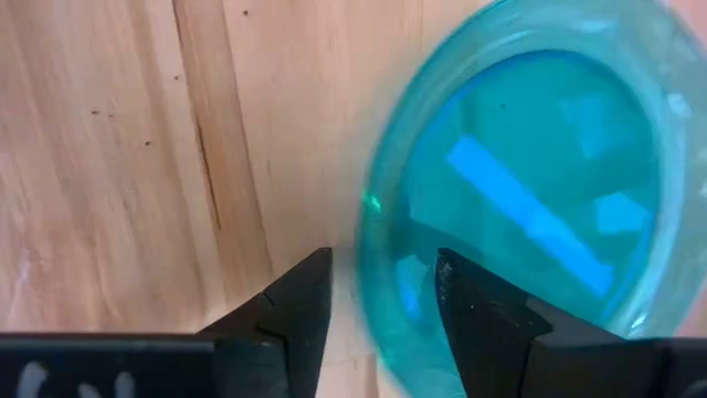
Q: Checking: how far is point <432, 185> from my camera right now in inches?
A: Point <432, 185> sits about 4.6 in away.
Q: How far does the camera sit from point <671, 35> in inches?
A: Its depth is about 5.3 in.
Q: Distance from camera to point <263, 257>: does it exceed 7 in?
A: No.
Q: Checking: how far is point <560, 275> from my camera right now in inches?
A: About 5.4 in.
